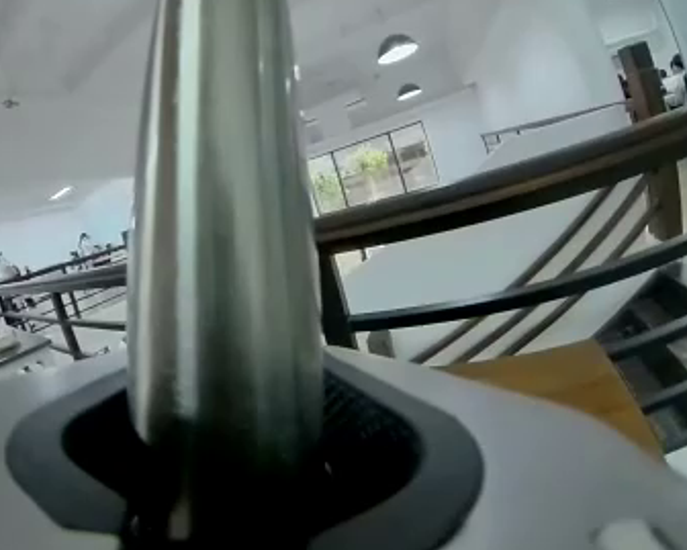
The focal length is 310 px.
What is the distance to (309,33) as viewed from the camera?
3751 millimetres

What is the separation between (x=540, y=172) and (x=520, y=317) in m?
1.870

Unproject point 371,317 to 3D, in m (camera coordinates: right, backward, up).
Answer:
(0.057, -0.662, -0.088)

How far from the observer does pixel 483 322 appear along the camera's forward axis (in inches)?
84.03

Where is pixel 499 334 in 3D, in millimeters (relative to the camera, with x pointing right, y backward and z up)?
(1038, -2106, -412)

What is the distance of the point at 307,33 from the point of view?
3.732 m

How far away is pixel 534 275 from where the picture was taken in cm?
188.7

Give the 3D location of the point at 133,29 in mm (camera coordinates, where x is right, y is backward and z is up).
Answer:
(-2263, -2219, 2741)

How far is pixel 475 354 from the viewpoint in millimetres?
2156

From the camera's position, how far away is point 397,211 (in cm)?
54.1

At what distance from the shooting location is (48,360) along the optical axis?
3.167 feet

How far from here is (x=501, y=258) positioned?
6.427 ft

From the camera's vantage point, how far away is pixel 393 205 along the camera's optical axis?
54.3 cm
